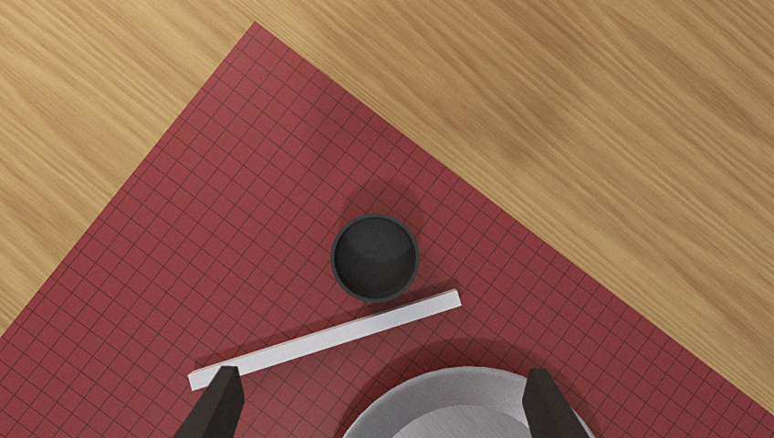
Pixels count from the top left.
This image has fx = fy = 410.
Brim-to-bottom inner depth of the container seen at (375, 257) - 18 mm
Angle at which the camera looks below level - 87 degrees
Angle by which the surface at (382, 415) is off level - 23 degrees
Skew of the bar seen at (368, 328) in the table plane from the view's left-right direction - 17 degrees
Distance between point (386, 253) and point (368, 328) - 41 mm
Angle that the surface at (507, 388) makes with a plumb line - 67 degrees
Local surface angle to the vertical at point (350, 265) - 90 degrees
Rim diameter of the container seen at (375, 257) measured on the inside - 41 mm
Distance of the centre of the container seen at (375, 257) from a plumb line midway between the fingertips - 36 mm
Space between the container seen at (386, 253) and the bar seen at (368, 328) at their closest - 8 mm
